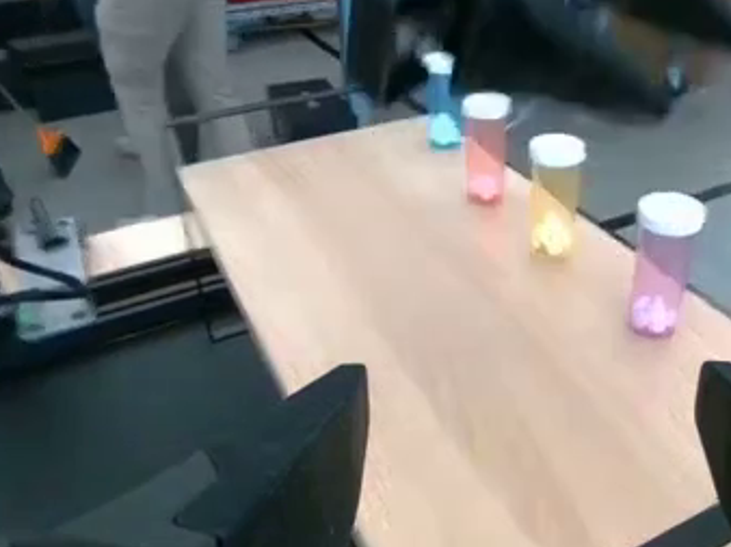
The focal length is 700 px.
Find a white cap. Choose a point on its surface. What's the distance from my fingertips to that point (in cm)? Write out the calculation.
Where the fingertips would meet: pixel (531, 389), depth ≈ 10.9 cm
White cap: pixel (669, 210), depth ≈ 29.2 cm
Forward = object depth - fingertip depth = 29.2 - 10.9 = 18.3 cm
Right of the fingertips ≈ 7.6 cm
Down from the fingertips ≈ -4.3 cm
Total distance = √(forward² + right² + down²) = √(18.3² + 7.6² + (-4.3)²) = 20.3 cm
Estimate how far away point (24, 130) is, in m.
3.079
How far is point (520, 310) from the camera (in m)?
0.335
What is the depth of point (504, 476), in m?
0.251
